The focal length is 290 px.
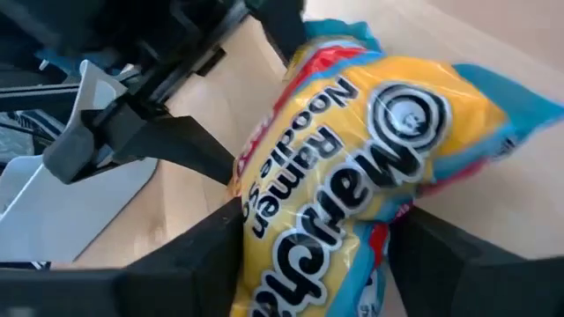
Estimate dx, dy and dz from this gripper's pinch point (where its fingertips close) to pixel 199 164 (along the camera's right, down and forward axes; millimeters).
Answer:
(-55, -15, 46)

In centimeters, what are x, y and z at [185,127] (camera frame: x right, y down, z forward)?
(-5.1, -1.7, 15.3)

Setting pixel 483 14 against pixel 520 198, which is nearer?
pixel 520 198

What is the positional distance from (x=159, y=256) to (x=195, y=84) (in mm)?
260

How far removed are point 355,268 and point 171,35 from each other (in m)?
0.126

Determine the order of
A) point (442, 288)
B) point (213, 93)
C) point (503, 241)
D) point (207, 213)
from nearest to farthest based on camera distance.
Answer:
point (442, 288), point (503, 241), point (207, 213), point (213, 93)

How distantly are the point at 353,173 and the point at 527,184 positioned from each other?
7.1 cm

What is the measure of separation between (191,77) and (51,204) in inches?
6.92

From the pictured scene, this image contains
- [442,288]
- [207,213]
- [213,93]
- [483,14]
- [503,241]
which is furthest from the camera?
[213,93]

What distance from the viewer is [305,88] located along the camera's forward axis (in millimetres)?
90

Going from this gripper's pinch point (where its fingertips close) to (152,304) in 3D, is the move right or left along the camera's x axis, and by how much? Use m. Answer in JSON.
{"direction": "left", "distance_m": 0.030}

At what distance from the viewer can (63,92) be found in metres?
0.329

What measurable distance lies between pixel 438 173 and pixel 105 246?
0.312m

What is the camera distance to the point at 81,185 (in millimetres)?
250

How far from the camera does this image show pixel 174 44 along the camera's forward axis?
0.134m

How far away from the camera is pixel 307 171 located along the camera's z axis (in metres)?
0.077

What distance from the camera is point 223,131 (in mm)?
229

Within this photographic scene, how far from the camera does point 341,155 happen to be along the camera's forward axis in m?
0.074

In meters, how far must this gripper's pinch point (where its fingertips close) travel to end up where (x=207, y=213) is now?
0.114

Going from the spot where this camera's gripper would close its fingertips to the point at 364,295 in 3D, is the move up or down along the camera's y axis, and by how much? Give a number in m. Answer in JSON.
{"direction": "down", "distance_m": 0.018}

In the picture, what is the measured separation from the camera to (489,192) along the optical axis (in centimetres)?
10.4

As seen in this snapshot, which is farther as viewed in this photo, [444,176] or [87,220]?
[87,220]

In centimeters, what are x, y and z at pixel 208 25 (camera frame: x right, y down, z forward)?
(-3.7, -6.7, 14.3)

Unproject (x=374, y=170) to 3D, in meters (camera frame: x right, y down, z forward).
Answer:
(0.023, 0.003, 0.071)

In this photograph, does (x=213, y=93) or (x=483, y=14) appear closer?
(x=483, y=14)

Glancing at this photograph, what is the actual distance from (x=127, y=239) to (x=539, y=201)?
0.287 metres

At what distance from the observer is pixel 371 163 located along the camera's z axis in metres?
0.072
